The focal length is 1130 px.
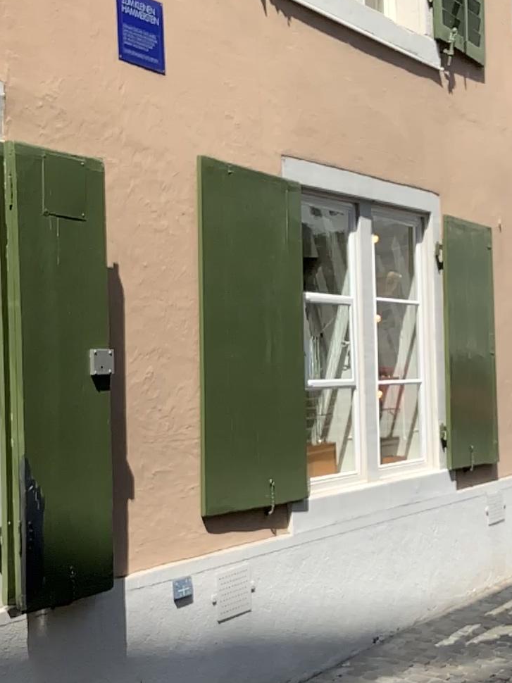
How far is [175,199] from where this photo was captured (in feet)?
14.9

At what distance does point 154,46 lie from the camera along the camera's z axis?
14.6 ft

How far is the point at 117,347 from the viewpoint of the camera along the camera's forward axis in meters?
4.18

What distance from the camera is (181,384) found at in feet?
14.8

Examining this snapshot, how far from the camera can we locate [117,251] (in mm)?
4218

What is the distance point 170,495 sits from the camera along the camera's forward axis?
445 cm
